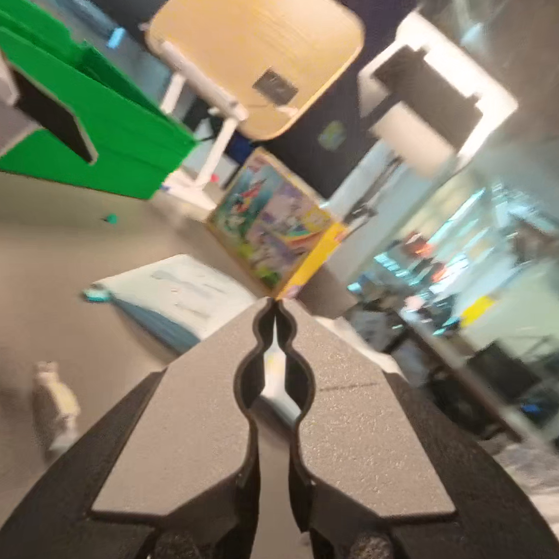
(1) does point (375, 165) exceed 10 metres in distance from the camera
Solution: no
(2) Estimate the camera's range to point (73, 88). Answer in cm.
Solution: 33.4 centimetres
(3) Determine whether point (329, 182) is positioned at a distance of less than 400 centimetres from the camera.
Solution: yes
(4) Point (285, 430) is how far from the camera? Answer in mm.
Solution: 300 millimetres
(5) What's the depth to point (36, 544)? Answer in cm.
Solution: 5.4 centimetres
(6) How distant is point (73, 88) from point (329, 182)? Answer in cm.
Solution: 223.9 centimetres
